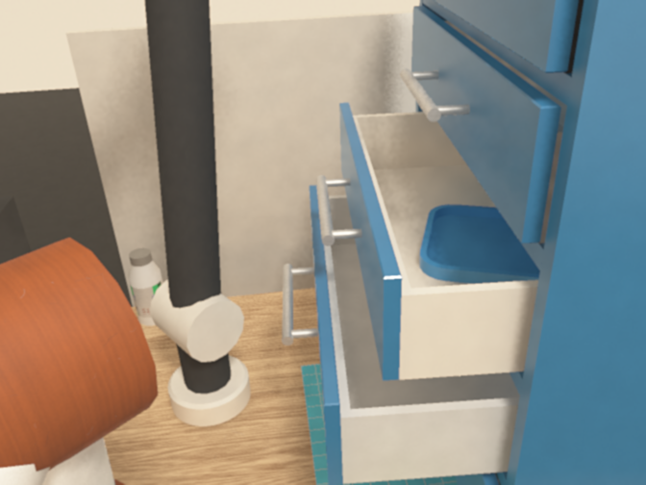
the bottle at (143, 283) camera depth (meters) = 0.842
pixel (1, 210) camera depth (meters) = 0.788
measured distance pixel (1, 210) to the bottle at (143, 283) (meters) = 0.205
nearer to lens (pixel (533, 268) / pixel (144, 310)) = pixel (533, 268)
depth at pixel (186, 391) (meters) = 0.705
